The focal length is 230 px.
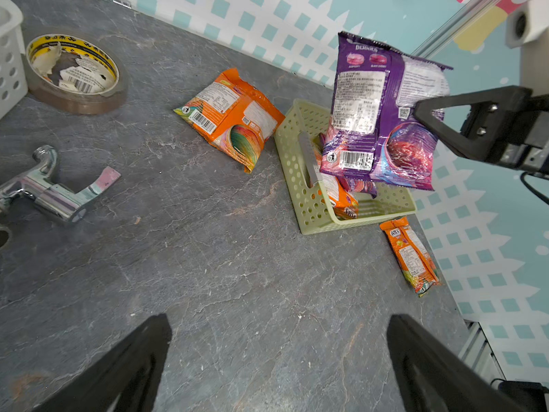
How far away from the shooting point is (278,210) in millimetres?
383

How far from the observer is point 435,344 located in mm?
75

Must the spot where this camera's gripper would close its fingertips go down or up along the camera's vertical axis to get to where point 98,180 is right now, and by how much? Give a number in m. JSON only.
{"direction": "up", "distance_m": 0.072}

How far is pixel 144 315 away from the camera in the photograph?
231mm

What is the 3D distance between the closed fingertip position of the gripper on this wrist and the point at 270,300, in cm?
23.0

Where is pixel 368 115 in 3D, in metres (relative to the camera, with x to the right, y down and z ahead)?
(0.101, -0.091, 0.245)

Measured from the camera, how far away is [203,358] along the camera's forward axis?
0.247 m

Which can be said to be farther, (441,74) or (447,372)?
(441,74)

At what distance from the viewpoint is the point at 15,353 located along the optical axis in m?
0.178

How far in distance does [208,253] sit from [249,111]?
0.226 metres

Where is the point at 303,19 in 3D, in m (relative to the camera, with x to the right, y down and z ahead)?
(0.065, -0.395, 0.509)

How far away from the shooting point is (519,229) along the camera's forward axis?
0.576m

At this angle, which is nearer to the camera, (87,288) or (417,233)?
(87,288)

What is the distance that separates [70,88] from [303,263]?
1.212 feet

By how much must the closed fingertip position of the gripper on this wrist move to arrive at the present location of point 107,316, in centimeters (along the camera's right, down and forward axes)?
(-15.4, 4.8, 11.9)

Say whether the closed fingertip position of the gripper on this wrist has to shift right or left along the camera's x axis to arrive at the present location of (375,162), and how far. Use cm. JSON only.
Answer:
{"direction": "right", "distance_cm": 11.0}

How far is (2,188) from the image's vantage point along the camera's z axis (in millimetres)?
189

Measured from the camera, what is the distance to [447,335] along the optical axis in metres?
0.539

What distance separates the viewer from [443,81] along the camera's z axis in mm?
249

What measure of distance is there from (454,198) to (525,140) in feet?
1.855

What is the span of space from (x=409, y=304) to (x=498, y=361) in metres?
0.386

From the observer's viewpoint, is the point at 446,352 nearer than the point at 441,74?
Yes

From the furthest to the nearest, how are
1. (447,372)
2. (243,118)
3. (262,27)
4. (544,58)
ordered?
(262,27) > (243,118) > (544,58) > (447,372)

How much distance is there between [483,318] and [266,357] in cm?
69.7

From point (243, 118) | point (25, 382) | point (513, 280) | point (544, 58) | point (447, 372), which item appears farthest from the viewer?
point (513, 280)

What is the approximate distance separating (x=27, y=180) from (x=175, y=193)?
5.11 inches

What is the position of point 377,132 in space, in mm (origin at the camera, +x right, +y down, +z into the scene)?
(111, -75, 247)
